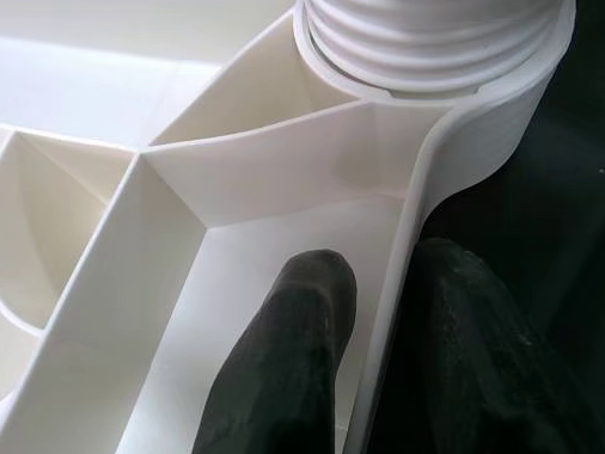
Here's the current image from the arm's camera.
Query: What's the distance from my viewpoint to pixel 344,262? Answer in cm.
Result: 8.8
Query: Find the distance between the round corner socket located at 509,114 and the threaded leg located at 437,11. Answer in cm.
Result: 2.8
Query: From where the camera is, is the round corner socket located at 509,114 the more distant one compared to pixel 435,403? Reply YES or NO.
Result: YES
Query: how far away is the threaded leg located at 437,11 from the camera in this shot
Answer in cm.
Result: 7.6
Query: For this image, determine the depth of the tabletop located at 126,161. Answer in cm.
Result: 12.2
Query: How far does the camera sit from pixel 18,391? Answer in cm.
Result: 9.4
